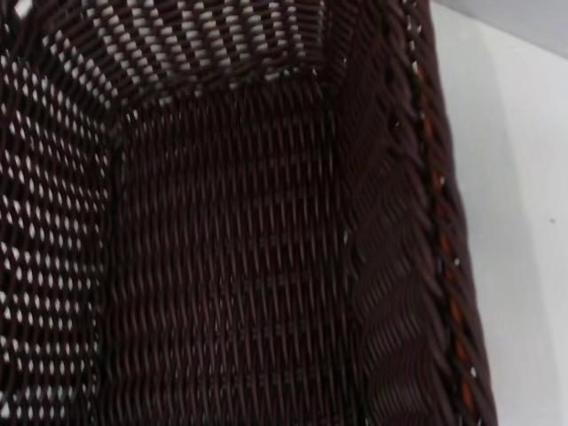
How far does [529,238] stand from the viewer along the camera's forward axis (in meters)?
0.257

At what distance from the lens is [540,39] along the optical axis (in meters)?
0.284

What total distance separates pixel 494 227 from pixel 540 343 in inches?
2.22

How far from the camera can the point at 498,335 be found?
24.6 centimetres

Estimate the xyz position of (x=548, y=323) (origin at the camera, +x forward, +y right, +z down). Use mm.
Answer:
(243, 116, 49)

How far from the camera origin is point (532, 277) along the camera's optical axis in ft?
0.823

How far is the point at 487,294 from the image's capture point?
25.4cm

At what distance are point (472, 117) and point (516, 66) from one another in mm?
37

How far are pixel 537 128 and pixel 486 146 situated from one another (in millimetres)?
26

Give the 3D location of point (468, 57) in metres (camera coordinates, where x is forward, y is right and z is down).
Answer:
(0.299, 0.098, -0.087)

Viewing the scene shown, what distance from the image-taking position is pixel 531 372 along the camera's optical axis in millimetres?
237

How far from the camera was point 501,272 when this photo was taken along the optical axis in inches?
10.04

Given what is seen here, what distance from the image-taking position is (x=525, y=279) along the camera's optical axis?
0.825 ft

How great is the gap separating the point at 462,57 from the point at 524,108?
0.150 ft

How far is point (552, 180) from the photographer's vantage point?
264 mm

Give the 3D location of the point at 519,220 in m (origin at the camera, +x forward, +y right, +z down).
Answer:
(0.261, 0.111, 0.003)
